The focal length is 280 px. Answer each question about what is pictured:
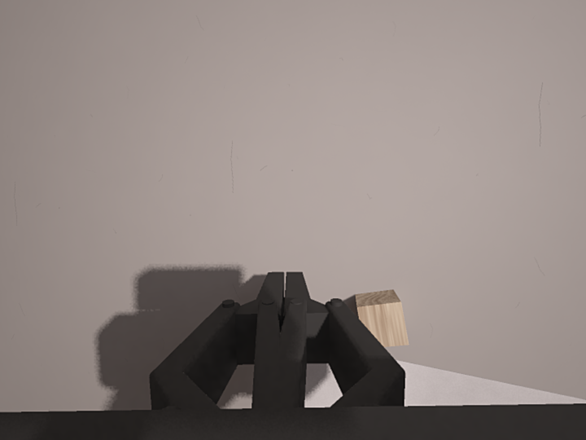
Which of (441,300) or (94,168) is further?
(94,168)

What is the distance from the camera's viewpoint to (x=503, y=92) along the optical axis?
0.540 feet

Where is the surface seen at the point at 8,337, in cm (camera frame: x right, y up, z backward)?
(-24.2, -10.0, -23.7)

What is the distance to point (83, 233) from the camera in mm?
220

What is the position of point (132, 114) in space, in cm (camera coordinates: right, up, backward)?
(-12.0, 7.9, -20.8)

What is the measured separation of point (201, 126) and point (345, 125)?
3.98 inches

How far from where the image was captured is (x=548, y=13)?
0.159m

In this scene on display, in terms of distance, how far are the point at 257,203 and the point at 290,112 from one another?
0.215ft

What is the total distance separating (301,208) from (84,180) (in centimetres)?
17.3

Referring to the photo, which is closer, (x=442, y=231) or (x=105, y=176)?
(x=442, y=231)

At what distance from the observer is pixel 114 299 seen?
8.54 inches

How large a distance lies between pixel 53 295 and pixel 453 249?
0.995 ft

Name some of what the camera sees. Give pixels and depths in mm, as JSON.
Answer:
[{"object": "block", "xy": [383, 317], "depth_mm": 158}]

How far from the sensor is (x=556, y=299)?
16.4 centimetres

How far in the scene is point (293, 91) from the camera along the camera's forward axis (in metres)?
0.186

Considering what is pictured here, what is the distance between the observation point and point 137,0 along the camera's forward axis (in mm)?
203

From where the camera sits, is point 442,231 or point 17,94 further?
point 17,94

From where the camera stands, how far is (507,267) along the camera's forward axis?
0.168m
